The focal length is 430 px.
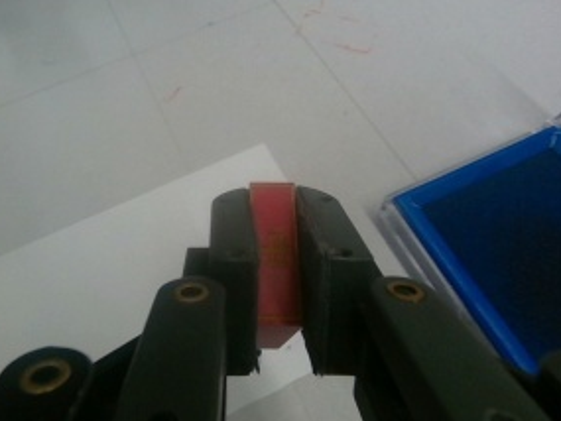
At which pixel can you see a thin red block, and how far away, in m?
[274,260], 0.094 m

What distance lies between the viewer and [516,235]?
0.175 meters

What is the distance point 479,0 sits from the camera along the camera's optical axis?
0.258 meters

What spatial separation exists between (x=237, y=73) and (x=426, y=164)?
0.357ft

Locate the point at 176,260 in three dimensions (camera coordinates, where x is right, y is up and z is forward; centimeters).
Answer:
(-4.6, -2.2, 18.5)

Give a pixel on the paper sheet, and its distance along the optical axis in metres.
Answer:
(103, 260), 0.184 metres

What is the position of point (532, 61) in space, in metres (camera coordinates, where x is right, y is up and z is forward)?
(0.131, 0.078, 0.237)

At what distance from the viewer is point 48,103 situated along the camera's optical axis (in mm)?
223

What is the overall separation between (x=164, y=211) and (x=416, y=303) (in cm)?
14.6

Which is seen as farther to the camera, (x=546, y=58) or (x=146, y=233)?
(x=546, y=58)

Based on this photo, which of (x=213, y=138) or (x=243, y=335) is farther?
(x=213, y=138)

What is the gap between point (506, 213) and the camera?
0.179 m

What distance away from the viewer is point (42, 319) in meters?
0.172

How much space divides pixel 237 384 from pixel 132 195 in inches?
3.84

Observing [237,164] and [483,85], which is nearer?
[237,164]

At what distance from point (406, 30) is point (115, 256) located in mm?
199

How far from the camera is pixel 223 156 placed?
0.685ft

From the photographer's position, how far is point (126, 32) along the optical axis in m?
0.247

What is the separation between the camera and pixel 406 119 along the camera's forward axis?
0.219m
